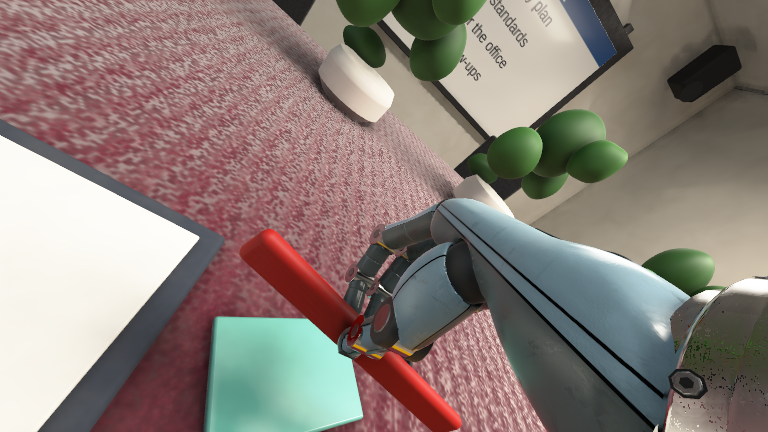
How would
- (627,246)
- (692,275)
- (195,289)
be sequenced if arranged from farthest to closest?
(627,246) → (692,275) → (195,289)

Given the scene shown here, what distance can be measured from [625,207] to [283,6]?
4080mm

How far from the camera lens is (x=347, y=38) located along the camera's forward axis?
893mm

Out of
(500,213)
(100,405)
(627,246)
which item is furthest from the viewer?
(627,246)

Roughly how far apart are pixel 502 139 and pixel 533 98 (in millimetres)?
2748

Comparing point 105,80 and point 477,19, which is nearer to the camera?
point 105,80

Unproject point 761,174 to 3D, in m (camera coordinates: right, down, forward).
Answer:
(3.508, -0.386, 2.559)

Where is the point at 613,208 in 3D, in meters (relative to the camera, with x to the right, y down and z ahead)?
(2.851, -0.093, 3.420)

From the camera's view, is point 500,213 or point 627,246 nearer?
point 500,213

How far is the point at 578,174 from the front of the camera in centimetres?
83.8

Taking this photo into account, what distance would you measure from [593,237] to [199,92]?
4.174 m

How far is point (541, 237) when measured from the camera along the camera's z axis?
84 millimetres

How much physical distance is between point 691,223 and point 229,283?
407.1 centimetres

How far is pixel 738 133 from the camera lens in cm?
286.7

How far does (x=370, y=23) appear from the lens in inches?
28.94

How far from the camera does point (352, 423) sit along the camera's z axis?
26.5cm

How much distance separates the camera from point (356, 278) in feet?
0.629

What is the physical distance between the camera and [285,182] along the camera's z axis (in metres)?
0.430

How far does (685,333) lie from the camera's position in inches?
1.81

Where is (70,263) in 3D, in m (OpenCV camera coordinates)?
(-0.211, 0.032, 0.185)

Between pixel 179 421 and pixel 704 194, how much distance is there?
430.5 cm

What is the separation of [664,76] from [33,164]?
4680mm

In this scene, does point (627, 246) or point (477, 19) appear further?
point (627, 246)
